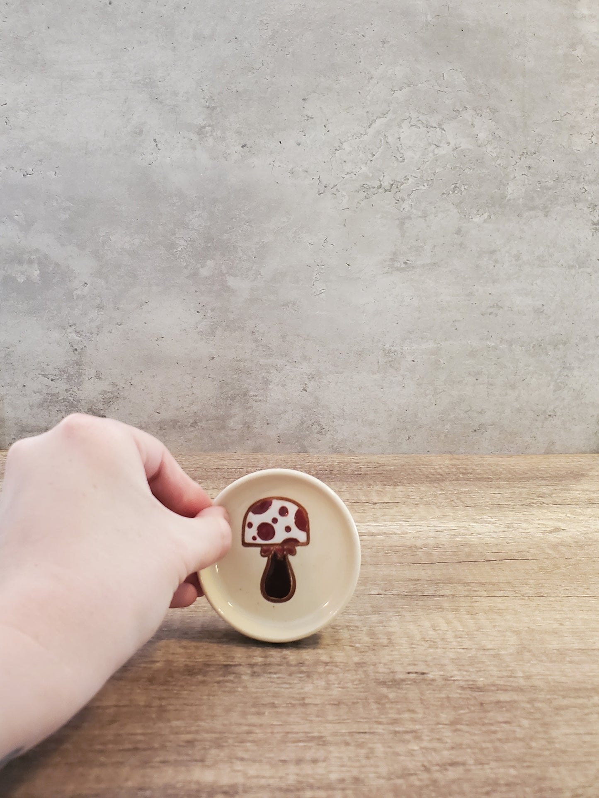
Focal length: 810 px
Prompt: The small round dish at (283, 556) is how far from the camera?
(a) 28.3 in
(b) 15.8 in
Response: b

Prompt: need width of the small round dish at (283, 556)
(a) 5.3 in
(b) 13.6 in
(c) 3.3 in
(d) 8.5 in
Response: c

